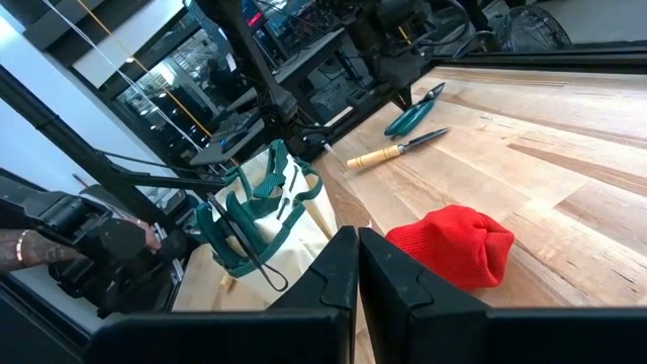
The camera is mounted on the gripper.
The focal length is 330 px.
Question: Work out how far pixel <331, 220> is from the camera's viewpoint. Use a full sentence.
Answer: Along the camera's viewing axis, pixel <331, 220> is 15.8 inches out.

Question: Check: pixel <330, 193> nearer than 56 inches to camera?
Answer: Yes

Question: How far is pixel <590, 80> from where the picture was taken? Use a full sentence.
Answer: As far as I can tell, pixel <590, 80> is 15.2 inches from the camera.

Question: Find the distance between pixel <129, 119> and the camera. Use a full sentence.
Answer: Pixel <129, 119> sits 135.9 inches from the camera.

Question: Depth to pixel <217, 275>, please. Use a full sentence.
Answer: Pixel <217, 275> has a depth from the camera of 23.6 inches.

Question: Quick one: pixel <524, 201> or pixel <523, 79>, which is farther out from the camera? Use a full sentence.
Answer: In this photo, of pixel <523, 79> and pixel <524, 201>, the more distant one is pixel <523, 79>.

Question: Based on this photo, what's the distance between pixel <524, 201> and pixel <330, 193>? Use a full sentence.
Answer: The direct distance between pixel <524, 201> and pixel <330, 193> works out to 12.8 inches.

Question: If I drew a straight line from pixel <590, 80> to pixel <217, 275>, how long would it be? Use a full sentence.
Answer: Measured point to point, pixel <590, 80> and pixel <217, 275> are 24.8 inches apart.

